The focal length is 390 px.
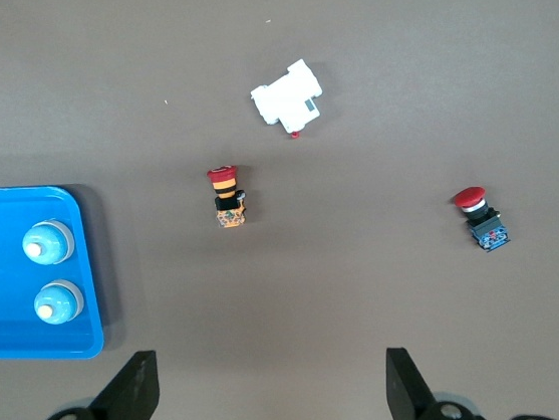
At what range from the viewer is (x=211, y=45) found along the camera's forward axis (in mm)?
493

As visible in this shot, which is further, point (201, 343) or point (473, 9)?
point (201, 343)

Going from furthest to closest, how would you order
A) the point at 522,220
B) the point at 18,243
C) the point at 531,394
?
the point at 18,243 → the point at 531,394 → the point at 522,220

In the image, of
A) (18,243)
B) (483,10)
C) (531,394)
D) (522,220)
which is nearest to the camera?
(483,10)

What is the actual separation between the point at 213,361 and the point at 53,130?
406 millimetres

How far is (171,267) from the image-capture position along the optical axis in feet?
1.878

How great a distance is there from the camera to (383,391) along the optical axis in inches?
22.53

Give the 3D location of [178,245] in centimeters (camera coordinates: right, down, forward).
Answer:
(-14.5, 5.1, 56.3)

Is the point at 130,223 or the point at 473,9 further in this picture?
the point at 130,223

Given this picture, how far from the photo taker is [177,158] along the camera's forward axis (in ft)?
1.749

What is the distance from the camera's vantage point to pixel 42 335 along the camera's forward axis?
0.623 meters

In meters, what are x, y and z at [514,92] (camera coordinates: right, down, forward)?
(0.284, -0.142, 0.455)

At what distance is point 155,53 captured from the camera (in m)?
0.505

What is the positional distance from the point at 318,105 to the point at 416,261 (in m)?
0.247

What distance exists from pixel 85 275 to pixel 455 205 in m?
0.516

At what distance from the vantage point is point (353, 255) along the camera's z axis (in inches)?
20.88

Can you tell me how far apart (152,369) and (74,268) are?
515 millimetres

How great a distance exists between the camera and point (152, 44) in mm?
503

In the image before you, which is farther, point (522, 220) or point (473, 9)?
point (522, 220)

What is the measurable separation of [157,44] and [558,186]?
0.540 metres

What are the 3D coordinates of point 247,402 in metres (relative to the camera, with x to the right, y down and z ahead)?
(-0.050, 0.303, 0.609)

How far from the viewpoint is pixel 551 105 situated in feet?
1.483

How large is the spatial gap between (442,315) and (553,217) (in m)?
0.193
